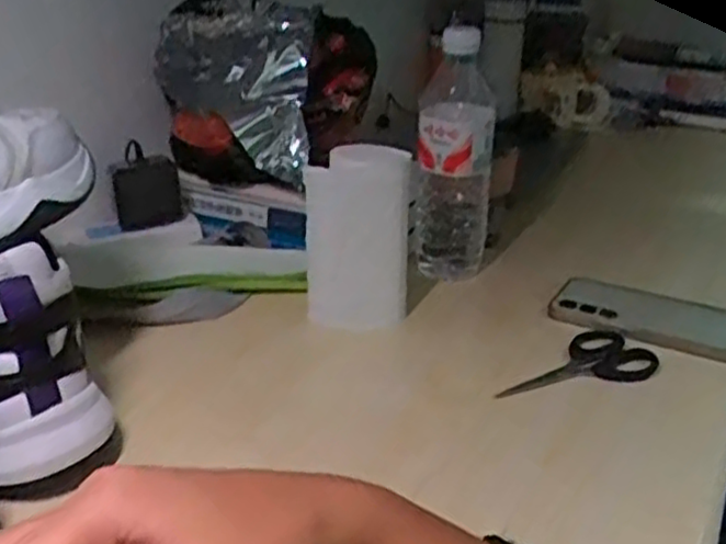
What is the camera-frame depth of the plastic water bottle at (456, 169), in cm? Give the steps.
Edges: (458, 25), (453, 280)
Physical span across the line of sight ≈ 22.9 cm
Apparent span = √((458 - 453)² + (280 - 25)²) = 255 px
Focal length ≈ 770 px
Distance = focal length × physical span / apparent span = 770 × 22.9 / 255 = 69.1 cm
